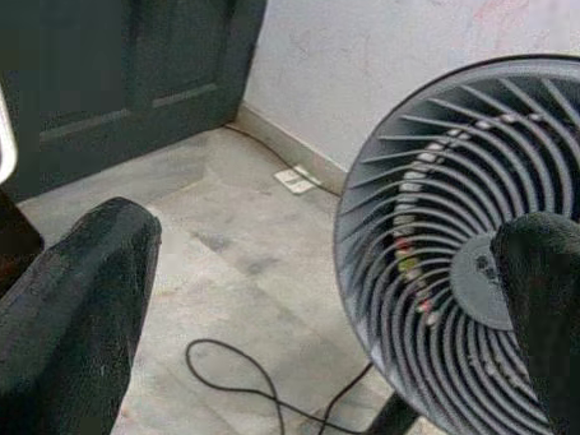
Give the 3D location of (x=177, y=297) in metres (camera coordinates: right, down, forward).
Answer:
(-0.240, 0.172, 1.101)

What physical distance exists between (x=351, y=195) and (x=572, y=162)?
0.487 feet

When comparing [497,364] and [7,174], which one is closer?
[497,364]

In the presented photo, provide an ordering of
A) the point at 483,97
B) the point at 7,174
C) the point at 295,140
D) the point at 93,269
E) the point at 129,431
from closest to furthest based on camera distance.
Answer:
the point at 93,269 < the point at 483,97 < the point at 7,174 < the point at 129,431 < the point at 295,140

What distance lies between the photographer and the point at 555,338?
83 mm

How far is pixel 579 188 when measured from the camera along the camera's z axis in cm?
29.5

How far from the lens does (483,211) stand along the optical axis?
32.5cm

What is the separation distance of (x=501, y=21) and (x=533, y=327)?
1.20 m

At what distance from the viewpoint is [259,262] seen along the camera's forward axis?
1.23m

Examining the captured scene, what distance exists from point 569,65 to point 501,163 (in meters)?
0.07

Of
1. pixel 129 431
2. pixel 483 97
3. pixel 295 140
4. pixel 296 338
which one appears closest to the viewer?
pixel 483 97

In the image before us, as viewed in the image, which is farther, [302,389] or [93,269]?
[302,389]

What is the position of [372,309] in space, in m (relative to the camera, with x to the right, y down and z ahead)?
(0.064, 0.071, 0.400)

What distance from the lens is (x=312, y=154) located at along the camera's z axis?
4.947 ft

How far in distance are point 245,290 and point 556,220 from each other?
3.585 feet

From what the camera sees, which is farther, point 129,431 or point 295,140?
point 295,140

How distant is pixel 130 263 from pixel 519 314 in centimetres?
7.0

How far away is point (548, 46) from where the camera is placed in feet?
3.56

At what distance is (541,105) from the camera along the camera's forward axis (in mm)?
293

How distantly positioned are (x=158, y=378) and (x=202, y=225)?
421 mm

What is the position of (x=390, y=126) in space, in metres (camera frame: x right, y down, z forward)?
(0.068, -0.061, 0.349)

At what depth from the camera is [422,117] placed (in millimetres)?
334

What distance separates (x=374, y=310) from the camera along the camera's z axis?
399 millimetres
